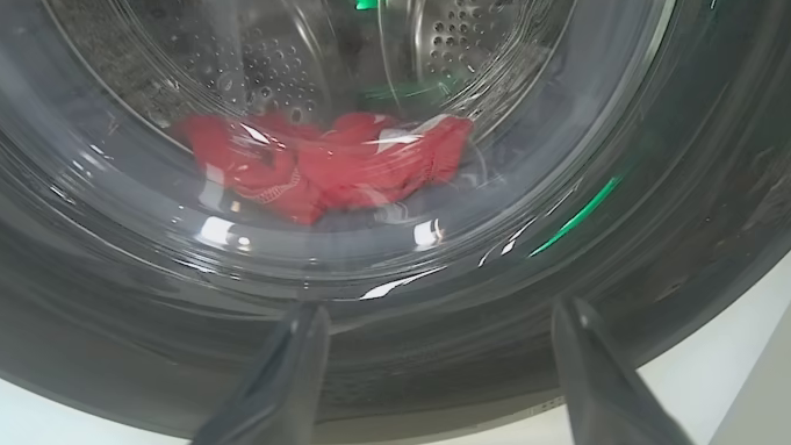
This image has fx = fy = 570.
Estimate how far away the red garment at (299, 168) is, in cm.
31.4
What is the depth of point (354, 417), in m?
0.301
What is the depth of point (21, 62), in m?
0.254
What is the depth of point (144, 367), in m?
0.278
